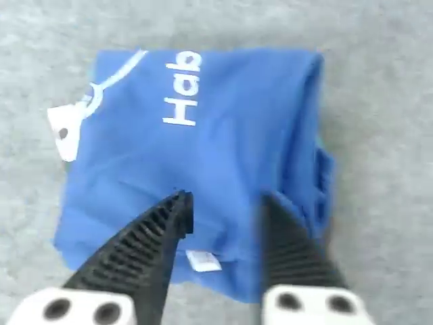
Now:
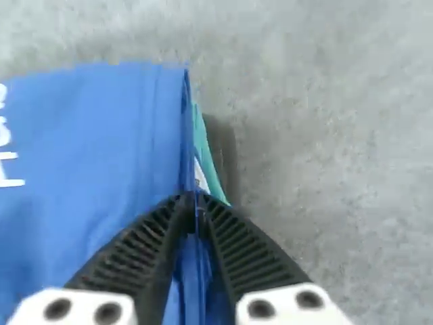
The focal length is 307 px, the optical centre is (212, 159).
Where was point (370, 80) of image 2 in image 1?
[431, 90]
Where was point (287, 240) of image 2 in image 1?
[347, 199]
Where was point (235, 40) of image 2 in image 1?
[337, 41]
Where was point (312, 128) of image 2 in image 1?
[382, 119]
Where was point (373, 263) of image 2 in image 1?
[408, 228]
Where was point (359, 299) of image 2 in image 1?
[392, 253]
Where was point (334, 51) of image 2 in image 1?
[409, 63]
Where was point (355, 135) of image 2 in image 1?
[413, 129]
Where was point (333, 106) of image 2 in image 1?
[401, 105]
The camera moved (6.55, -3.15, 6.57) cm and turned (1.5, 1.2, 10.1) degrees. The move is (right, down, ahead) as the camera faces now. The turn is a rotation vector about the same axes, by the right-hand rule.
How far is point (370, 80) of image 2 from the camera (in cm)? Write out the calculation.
Match in image 1: (431, 90)
Lens distortion: small
Without the rotation = (431, 90) rotated by (-1.5, -1.2, -10.1) degrees = (406, 63)
Parallax in x = 406 − 370 = 36 px
Pixels from centre = 406 − 212 = 194 px
Depth = (focal length × move right − pixels from centre × move ahead) / parallax = (307 × 6.55 − 194 × 6.57) / 36 = (2010.85 − 1274.58) / 36 = 736.27 / 36 = 20.5 cm
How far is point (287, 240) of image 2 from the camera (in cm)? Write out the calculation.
Match in image 1: (347, 199)
Lens distortion: small
Without the rotation = (347, 199) rotated by (-1.5, -1.2, -10.1) degrees = (345, 183)
Parallax in x = 345 − 287 = 58 px
Pixels from centre = 345 − 212 = 133 px
Depth = (focal length × move right − pixels from centre × move ahead) / parallax = (307 × 6.55 − 133 × 6.57) / 58 = (2010.85 − 873.81) / 58 = 1137.04 / 58 = 19.6 cm
